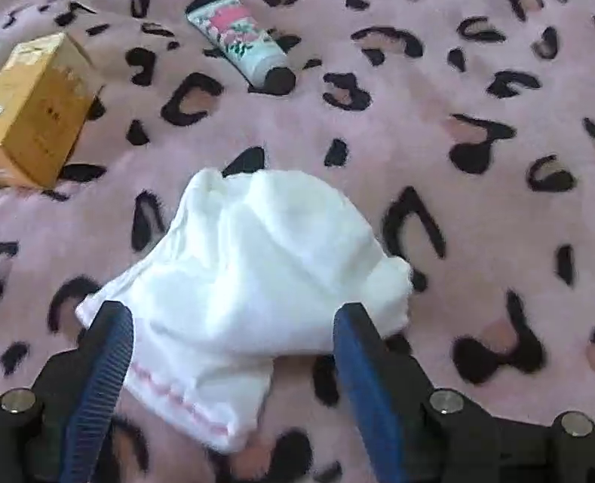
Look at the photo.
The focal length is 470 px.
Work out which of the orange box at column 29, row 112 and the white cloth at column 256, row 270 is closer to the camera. the white cloth
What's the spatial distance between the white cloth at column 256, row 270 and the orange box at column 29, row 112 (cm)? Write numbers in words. fifteen centimetres
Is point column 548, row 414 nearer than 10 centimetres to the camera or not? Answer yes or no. no
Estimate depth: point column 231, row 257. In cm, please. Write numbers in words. fifteen centimetres
